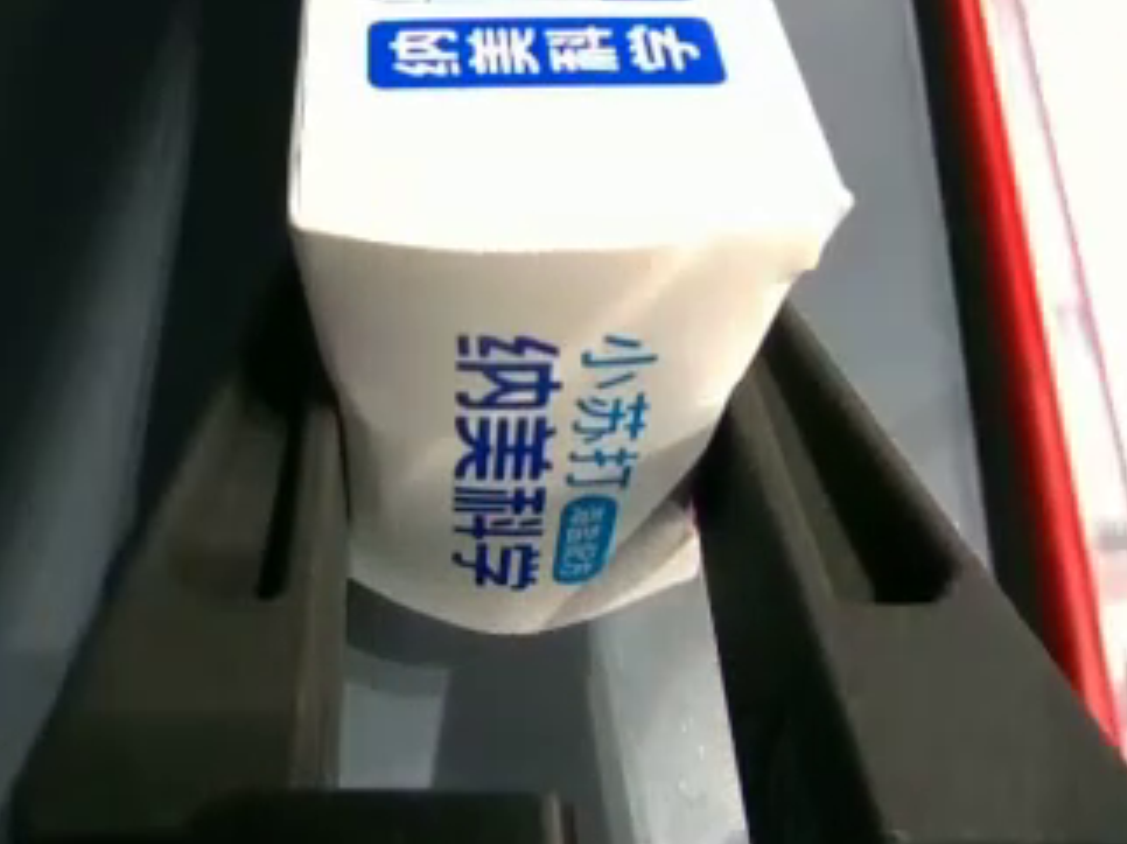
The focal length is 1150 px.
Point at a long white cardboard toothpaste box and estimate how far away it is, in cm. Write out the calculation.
Position in the image: (572, 197)
Opposite edges: (295, 143), (824, 143)
Size in pixels = 824 - 295 = 529 px
Actual size ≈ 3.9 cm
Distance from the camera = focal length · actual size / size in pixels = 1150 · 3.9 / 529 = 8.5 cm
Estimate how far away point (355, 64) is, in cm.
9.1
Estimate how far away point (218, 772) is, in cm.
6.7
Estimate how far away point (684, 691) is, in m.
0.145
